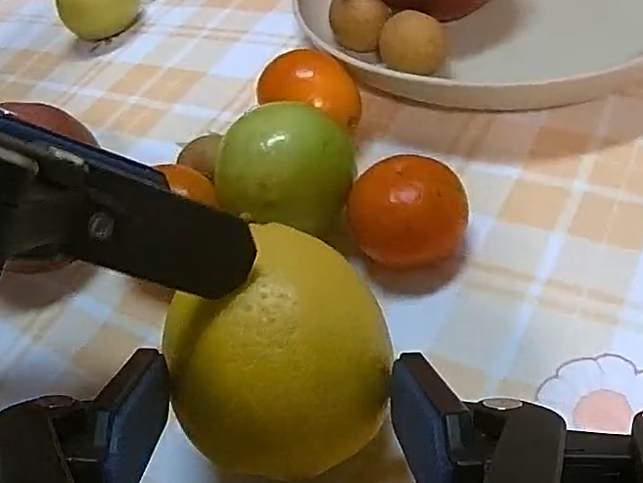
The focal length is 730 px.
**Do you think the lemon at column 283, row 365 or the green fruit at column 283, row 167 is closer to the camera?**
lemon

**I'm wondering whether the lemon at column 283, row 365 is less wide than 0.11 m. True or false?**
True.

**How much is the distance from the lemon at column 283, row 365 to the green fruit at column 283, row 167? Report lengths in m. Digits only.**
0.095

